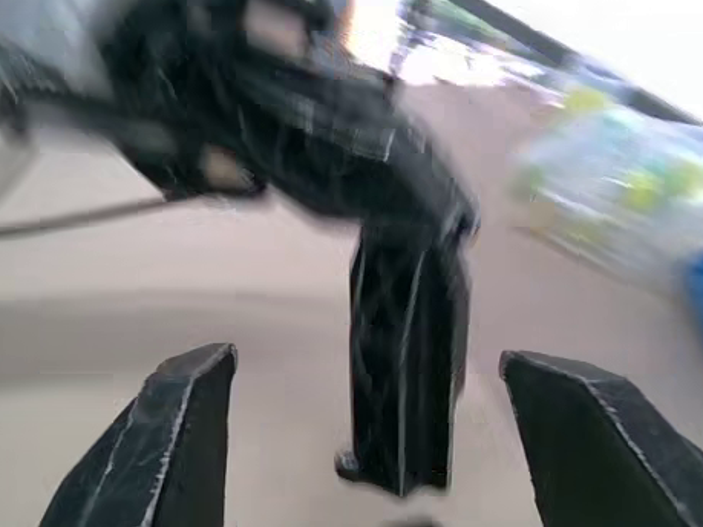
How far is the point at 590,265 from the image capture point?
0.527m

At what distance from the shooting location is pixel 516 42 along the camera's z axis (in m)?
0.939

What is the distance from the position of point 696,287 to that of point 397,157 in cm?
44.3

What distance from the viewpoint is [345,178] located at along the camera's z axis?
12.0cm

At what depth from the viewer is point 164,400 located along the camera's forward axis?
7.4 centimetres

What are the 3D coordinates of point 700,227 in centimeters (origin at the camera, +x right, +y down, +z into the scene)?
(28.8, -2.9, 50.1)

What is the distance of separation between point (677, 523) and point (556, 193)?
1.639ft

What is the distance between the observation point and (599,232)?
0.518 metres

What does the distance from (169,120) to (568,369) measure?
0.113 meters

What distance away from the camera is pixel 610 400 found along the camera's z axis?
0.245 feet

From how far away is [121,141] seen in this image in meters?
0.164

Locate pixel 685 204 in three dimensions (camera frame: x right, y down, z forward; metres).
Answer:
(0.283, -0.050, 0.517)

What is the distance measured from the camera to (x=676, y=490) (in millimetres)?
62

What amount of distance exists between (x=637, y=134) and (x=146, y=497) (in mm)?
610

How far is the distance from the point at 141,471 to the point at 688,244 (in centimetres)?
52.7

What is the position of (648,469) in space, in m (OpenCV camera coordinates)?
(0.032, 0.022, 0.064)

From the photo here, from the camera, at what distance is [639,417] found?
0.072 meters
